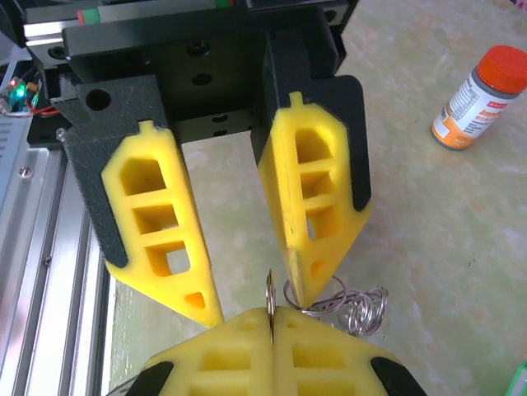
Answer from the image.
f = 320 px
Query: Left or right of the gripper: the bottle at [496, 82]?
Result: right
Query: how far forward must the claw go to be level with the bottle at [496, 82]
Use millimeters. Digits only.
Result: 263
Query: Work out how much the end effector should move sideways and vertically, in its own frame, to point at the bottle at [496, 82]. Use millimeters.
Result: 226 right, 45 up
